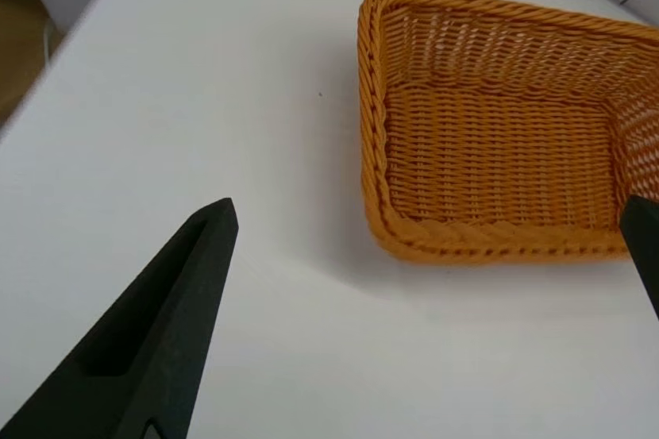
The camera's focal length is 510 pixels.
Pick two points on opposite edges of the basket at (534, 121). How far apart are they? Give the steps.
Actual size ≈ 19.8 cm
Edge pixels: (536, 6), (541, 261)
Size in the image = √((541 − 536)² + (261 − 6)²) = 255 px
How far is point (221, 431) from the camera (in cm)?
34.7
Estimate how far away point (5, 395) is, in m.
0.313
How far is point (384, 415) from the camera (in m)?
0.386
